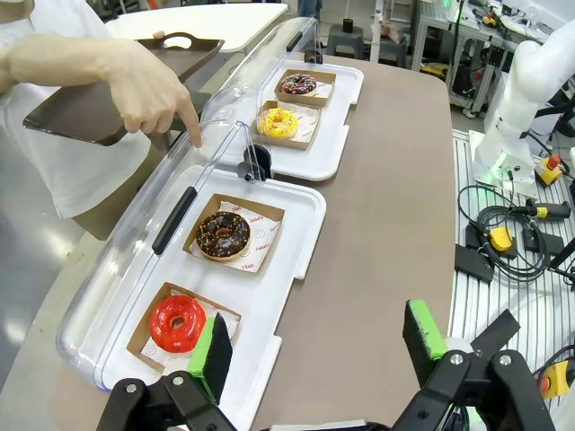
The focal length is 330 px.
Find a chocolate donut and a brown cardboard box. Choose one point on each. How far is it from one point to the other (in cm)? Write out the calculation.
Chocolate donut: at (222, 237), depth ≈ 53.2 cm
Brown cardboard box: at (322, 76), depth ≈ 83.7 cm
Offset across the image ≈ 47.2 cm
Depth offset = 83.7 - 53.2 = 30.5 cm
Distance = sqrt(offset across the image^2 + depth offset^2) = sqrt(47.2^2 + 30.5^2) = 56.2 cm
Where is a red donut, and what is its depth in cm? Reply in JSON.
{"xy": [178, 318], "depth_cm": 45.7}
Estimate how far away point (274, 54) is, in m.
0.587
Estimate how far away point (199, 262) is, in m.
0.543
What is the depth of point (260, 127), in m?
0.698
